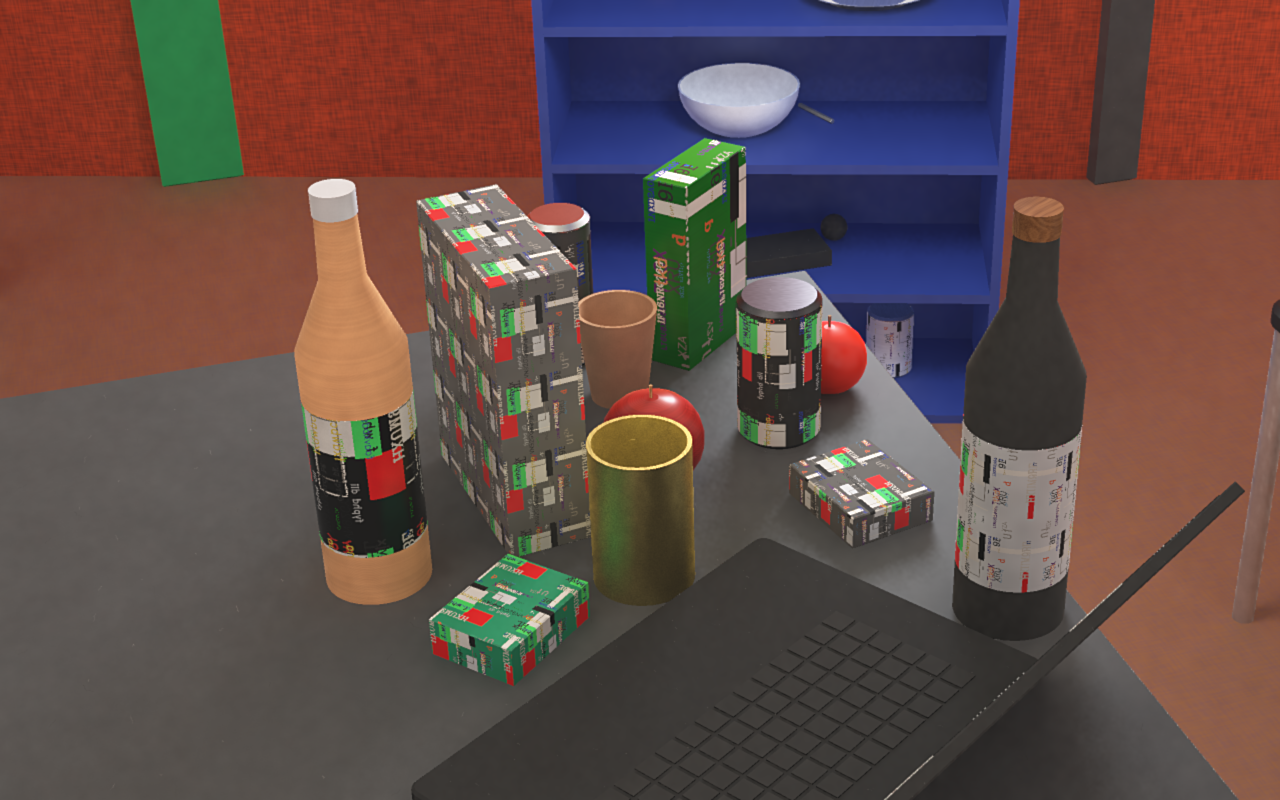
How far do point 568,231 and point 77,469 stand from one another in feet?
1.424

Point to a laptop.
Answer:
[770, 693]

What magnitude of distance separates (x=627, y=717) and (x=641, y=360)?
0.409 meters

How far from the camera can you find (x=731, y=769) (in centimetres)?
117.0

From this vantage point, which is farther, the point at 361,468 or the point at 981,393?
the point at 361,468

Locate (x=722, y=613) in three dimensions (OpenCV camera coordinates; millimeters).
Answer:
(56, 145, 1307)

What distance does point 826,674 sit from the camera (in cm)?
124.6

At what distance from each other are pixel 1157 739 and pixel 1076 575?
1.473 m

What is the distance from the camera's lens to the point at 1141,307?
3.317m

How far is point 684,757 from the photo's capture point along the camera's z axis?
1.181 m

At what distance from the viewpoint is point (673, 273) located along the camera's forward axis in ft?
5.199

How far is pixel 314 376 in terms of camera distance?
1.264 meters

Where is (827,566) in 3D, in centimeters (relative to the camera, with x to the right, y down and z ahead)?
(13.2, 11.7, 135.0)

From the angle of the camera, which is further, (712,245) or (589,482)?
(712,245)

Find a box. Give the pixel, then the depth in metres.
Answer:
[507,367], 1.316 metres

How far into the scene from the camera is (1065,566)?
1.279 meters

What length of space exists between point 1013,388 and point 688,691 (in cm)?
28.3

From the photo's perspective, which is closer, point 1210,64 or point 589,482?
point 589,482

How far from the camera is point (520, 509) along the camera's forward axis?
1.375 metres
